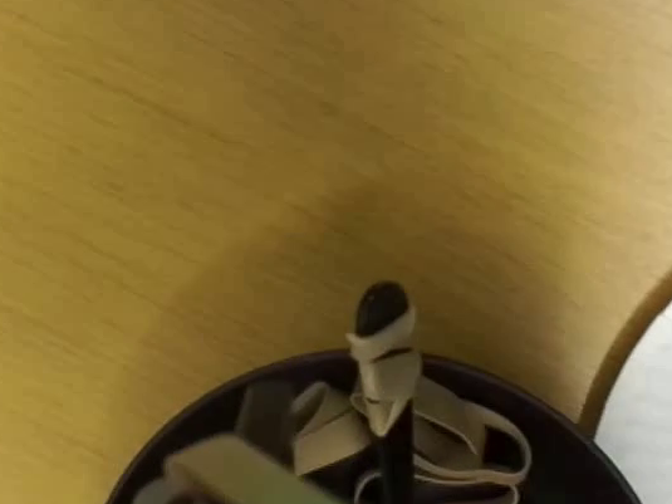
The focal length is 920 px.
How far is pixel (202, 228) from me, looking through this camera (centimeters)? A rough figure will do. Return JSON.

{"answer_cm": 32}

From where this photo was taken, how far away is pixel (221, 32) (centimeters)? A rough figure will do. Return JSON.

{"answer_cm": 31}

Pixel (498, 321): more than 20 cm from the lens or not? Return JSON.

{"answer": true}

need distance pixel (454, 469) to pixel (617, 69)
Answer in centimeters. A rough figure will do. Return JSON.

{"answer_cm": 14}

